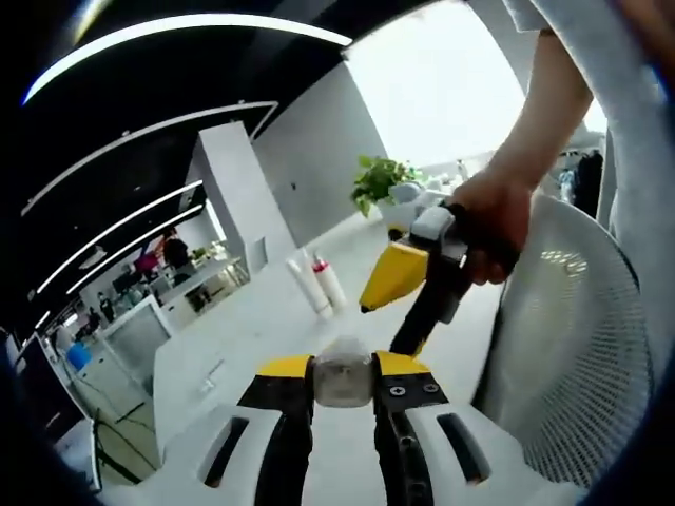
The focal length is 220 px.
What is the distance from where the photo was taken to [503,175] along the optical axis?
0.548 feet

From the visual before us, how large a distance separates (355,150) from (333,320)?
105.04 inches

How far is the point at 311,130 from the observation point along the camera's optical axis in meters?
2.947

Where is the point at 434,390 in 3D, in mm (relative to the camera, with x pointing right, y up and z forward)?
(31, -47, 61)

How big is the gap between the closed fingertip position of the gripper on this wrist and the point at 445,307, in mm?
102

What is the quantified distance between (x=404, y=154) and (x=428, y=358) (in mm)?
2527

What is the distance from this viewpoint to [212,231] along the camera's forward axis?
519.4 cm

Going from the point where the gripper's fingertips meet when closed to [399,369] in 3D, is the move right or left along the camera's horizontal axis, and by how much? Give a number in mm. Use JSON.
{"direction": "right", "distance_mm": 26}

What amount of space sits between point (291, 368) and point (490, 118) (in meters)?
2.511

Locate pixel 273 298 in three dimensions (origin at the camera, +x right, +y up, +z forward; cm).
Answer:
(-25.7, -17.5, 80.9)

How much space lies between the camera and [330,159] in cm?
300.5

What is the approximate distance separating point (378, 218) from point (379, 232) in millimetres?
309

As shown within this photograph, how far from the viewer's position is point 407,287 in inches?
5.33

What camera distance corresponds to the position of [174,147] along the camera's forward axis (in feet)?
8.006

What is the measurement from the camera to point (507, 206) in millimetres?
166

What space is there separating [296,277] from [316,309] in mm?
95

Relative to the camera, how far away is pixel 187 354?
60.7 centimetres

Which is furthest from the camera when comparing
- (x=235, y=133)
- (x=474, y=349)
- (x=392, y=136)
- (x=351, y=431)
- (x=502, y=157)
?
(x=235, y=133)

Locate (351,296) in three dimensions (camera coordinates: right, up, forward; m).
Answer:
(0.027, -0.121, 0.605)

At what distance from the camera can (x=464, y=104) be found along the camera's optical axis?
1.655m

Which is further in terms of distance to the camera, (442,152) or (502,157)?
(442,152)

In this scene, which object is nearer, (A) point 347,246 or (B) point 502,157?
(B) point 502,157

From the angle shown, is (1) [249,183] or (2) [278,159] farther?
(2) [278,159]

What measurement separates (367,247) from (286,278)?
0.380 meters

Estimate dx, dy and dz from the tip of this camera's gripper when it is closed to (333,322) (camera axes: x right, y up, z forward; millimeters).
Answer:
(-16, -116, 396)

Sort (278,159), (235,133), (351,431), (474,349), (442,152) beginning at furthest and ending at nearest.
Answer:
(278,159) > (235,133) > (442,152) > (474,349) > (351,431)

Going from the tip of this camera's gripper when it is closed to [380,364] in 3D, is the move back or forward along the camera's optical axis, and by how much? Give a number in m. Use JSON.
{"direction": "back", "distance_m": 0.034}
